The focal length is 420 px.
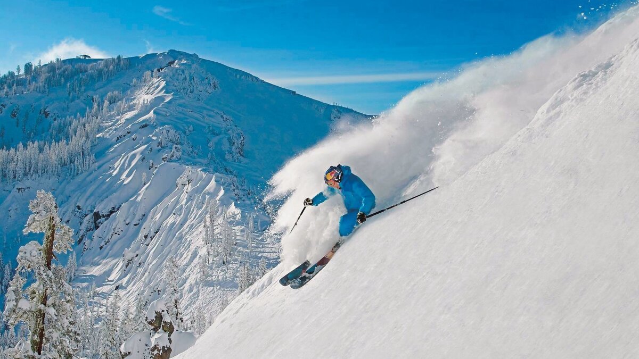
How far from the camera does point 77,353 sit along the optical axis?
15031 mm

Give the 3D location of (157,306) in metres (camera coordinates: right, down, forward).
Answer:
(-7.08, 5.55, 18.27)

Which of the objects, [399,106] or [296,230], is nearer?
[296,230]

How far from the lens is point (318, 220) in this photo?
28.1 feet

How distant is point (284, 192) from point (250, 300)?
14.2ft

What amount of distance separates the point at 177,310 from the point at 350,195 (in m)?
22.8

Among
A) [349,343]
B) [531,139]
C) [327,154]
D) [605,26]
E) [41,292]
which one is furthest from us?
[41,292]

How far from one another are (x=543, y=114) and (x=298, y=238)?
16.2 feet

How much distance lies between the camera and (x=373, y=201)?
7816mm

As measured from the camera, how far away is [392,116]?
34.8 ft

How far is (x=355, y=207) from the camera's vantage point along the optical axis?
8.01m

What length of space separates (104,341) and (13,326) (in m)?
38.5

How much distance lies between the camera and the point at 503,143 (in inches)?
271

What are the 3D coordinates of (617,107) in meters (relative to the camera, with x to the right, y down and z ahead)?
(3.50, -0.85, 4.89)

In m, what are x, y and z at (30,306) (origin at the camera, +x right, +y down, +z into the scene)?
(-8.74, 3.83, 12.60)

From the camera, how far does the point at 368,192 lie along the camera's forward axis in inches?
308

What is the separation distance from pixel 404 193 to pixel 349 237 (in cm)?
131

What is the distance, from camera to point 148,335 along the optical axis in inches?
661

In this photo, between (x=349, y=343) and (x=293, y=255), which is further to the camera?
(x=293, y=255)

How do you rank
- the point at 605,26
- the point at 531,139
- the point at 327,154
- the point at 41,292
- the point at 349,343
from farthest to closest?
the point at 41,292 → the point at 327,154 → the point at 605,26 → the point at 531,139 → the point at 349,343

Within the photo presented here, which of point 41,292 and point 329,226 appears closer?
point 329,226

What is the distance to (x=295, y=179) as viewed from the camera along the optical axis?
35.8 feet

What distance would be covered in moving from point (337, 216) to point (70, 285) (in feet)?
34.6
